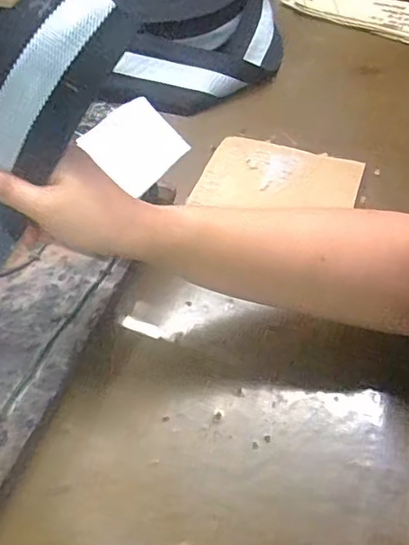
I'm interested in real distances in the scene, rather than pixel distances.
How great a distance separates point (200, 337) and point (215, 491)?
0.380 ft

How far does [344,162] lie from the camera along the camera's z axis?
55.7 cm

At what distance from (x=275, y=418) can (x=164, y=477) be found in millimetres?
90

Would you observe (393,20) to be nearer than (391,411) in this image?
No

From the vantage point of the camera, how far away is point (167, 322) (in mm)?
466

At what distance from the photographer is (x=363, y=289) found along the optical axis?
1.190 feet

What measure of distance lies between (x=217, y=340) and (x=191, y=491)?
0.11 meters

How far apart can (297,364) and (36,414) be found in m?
0.20

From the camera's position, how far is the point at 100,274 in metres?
0.46

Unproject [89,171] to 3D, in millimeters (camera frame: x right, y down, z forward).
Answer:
(-76, -69, 351)

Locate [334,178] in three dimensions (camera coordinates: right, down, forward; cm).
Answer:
(14.0, -10.2, 54.9)

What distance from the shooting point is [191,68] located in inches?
24.15

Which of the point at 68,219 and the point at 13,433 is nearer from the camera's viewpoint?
the point at 68,219

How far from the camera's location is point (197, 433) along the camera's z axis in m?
0.41

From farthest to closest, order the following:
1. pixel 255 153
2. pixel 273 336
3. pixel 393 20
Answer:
pixel 393 20 > pixel 255 153 > pixel 273 336

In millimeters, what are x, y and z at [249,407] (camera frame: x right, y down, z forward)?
(35, 101, 414)

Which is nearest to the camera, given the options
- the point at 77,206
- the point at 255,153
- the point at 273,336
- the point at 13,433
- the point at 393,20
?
the point at 77,206

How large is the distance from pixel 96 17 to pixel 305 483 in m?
0.34

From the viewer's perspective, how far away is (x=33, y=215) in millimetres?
345

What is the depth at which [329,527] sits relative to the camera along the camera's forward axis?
0.37 metres

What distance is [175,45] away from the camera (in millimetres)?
617

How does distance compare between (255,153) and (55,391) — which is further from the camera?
(255,153)

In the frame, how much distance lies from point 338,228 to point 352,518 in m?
0.20
